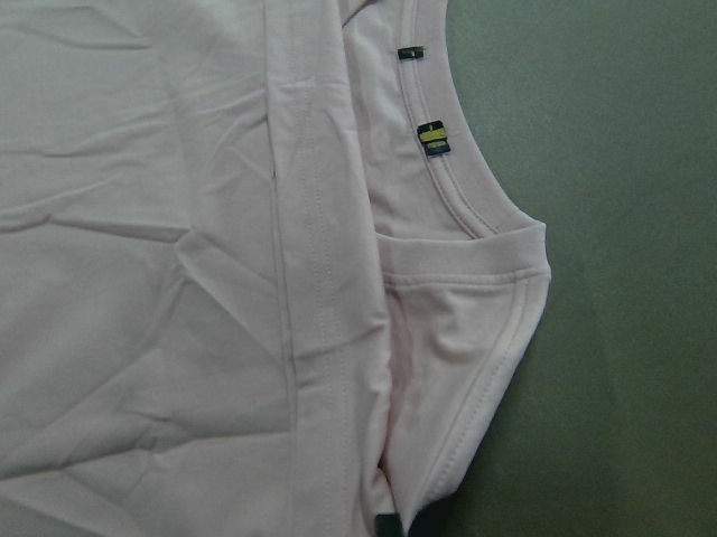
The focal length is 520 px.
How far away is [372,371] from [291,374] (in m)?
0.03

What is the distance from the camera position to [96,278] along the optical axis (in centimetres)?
23.3

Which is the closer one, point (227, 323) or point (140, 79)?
point (227, 323)

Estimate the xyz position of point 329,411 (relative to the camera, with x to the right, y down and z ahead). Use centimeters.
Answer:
(-1.2, 5.7, 20.4)

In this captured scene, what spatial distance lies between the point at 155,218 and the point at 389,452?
0.15 metres

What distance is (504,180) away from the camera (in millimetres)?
229

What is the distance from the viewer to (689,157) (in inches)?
8.78

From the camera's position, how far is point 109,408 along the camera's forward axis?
0.21 m

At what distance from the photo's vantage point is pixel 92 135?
259 millimetres

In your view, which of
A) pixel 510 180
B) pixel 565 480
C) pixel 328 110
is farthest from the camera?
pixel 328 110

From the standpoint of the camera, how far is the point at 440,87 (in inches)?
9.76

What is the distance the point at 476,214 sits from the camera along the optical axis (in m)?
0.22

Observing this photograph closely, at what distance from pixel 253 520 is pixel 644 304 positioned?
172 millimetres

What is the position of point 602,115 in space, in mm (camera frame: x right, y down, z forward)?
(109, -68, 234)

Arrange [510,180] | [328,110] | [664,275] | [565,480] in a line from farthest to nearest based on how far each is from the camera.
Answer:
1. [328,110]
2. [510,180]
3. [664,275]
4. [565,480]

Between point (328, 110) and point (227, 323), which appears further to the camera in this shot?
point (328, 110)

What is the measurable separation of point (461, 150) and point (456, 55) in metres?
0.05

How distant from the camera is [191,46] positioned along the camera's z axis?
0.894 ft

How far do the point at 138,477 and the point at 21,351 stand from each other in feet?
0.26

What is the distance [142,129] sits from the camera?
0.26 meters

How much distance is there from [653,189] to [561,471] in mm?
123

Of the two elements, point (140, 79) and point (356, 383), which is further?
point (140, 79)

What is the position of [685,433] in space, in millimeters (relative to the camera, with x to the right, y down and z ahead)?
(118, 61, 188)
